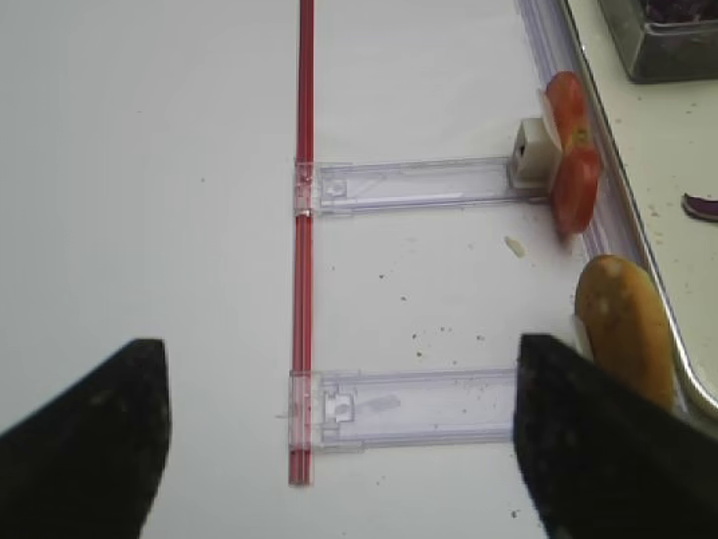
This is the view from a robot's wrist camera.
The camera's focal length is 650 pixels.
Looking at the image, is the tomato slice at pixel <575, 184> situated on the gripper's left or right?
right
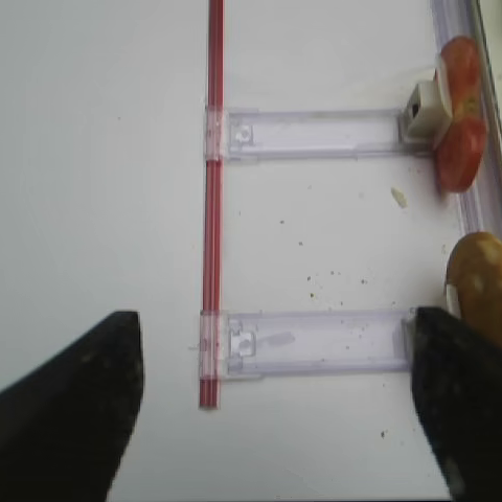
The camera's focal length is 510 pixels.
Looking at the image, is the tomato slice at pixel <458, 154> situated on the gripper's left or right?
right
